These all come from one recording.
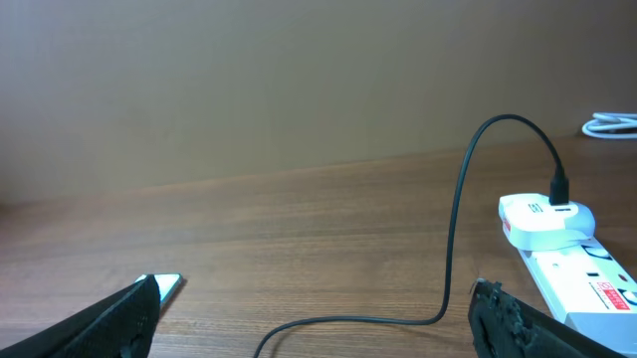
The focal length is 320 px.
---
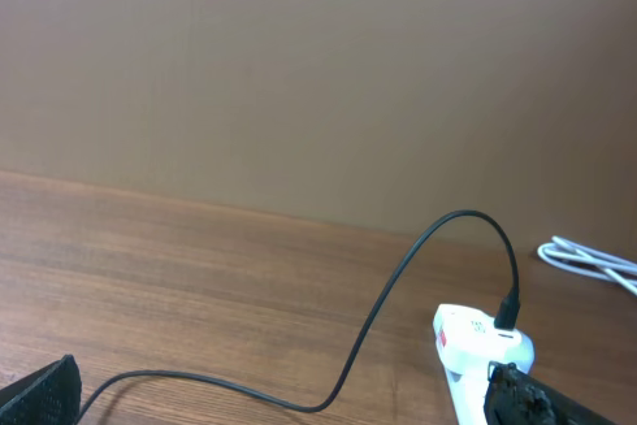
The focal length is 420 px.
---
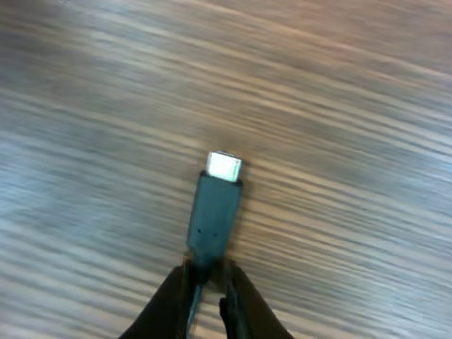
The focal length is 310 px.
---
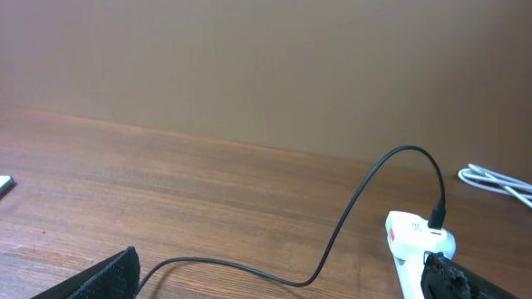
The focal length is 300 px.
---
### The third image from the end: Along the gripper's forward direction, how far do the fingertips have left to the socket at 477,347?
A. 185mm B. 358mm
A

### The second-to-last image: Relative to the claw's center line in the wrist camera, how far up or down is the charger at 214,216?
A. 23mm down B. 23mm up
B

